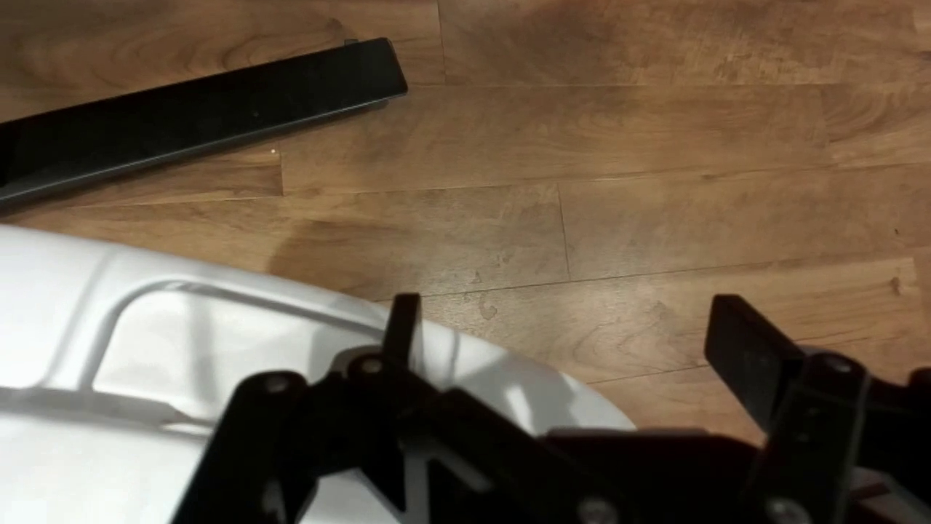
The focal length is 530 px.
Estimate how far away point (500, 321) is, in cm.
76.1
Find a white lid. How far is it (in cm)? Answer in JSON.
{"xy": [167, 342], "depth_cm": 14.1}
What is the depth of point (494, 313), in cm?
76.1
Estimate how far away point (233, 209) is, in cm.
69.9
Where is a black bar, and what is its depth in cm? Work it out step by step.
Position in the image: (204, 116)
Endpoints: (186, 81), (205, 151)
Apparent size = sqrt((205 - 186)^2 + (151 - 81)^2) = 73 px
True size: about 8.5 cm
Depth = focal length * true size / apparent size = 530 * 8.5 / 73 = 61.7 cm
